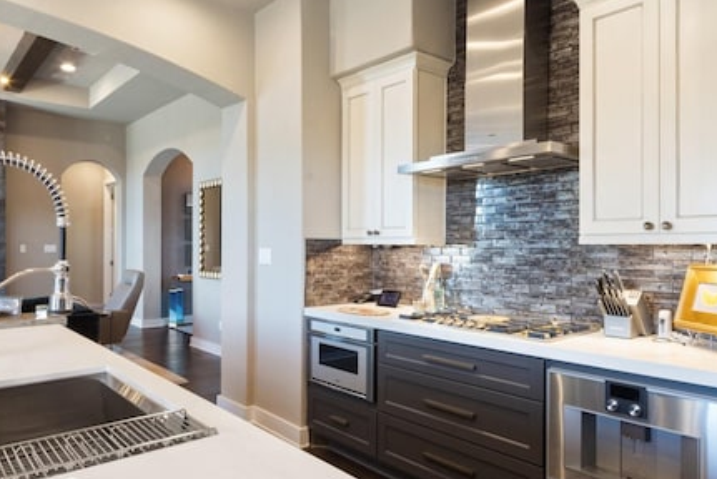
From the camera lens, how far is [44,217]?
286 inches

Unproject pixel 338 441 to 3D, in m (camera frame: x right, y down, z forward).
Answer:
(-0.13, 1.23, 3.14)

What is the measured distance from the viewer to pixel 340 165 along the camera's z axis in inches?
141

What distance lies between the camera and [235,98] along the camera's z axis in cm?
375

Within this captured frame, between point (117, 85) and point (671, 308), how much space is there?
5.91 m

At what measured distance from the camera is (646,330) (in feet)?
8.04

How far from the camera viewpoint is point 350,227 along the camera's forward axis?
11.5 feet

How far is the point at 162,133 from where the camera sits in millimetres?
6949

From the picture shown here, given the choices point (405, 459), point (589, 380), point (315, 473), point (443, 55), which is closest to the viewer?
point (315, 473)

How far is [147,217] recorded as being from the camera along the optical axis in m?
7.44

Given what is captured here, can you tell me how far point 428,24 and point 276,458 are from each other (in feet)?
9.30

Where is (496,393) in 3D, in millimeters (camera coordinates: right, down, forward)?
(595, 680, 2350)

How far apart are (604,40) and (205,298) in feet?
16.6

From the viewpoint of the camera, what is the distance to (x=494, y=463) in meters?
2.35

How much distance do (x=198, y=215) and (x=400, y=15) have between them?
395 centimetres

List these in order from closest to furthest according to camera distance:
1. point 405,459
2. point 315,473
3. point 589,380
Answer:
1. point 315,473
2. point 589,380
3. point 405,459

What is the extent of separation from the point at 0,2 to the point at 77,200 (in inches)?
267

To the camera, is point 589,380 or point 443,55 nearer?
point 589,380

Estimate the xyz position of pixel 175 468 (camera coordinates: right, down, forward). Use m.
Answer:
(-0.35, 0.44, 0.94)

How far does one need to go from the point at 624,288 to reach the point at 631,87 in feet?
2.94

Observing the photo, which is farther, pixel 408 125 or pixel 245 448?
pixel 408 125

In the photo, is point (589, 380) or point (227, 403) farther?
point (227, 403)

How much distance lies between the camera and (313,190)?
341 centimetres
